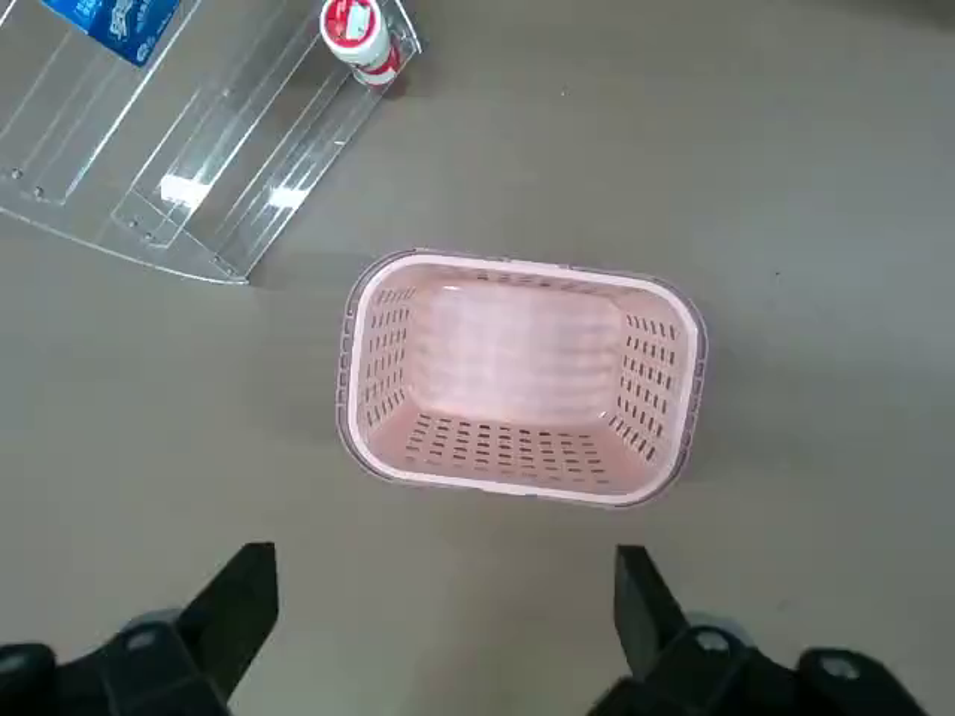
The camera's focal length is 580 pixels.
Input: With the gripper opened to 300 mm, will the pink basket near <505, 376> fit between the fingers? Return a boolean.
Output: true
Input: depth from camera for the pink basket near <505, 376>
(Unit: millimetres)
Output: about 652 mm
